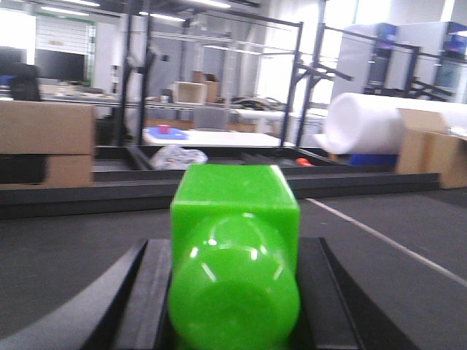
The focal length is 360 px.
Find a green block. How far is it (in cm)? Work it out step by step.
Position in the image: (235, 211)
Endpoints: (172, 257), (297, 257)
Size in the image = 297 - 172 = 125 px
Real size ~ 3.4 cm
Depth = focal length * real size / size in the image = 360 * 3.4 / 125 = 9.8 cm
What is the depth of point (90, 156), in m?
0.945
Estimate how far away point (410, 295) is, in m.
0.750
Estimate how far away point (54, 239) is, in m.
0.803
